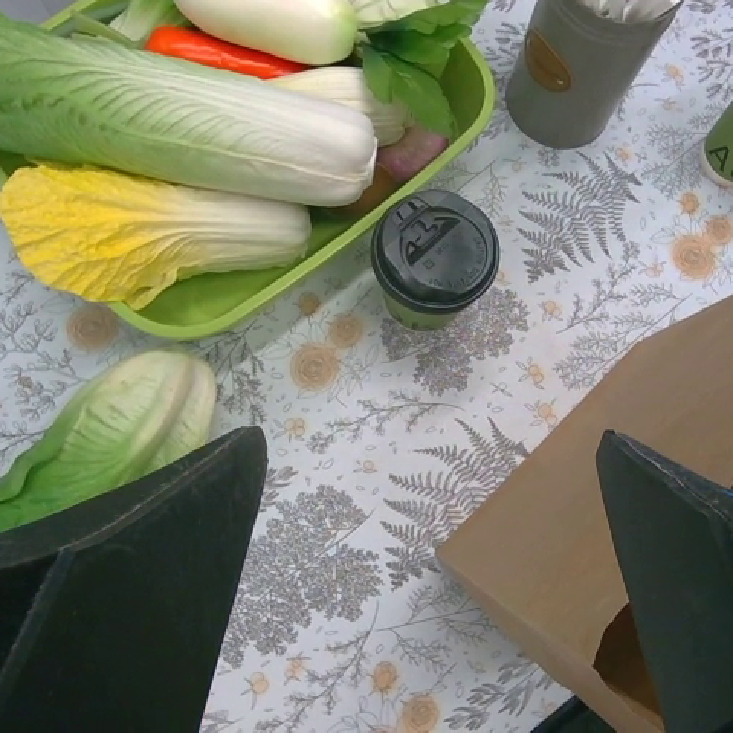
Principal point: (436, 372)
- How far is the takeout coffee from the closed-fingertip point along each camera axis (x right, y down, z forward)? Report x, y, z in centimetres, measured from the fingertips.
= [0.0, -9.9, 25.9]
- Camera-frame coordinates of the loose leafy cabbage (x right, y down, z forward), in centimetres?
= [-21.4, 4.1, 38.3]
